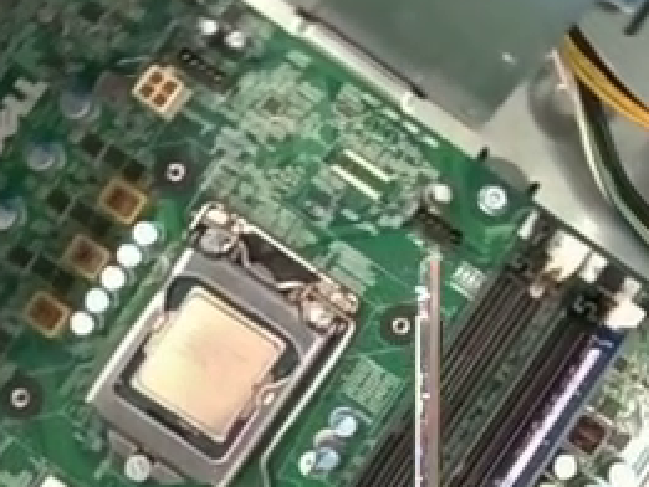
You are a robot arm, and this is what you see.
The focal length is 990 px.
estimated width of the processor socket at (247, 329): 5 cm
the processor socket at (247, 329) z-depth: 27 cm
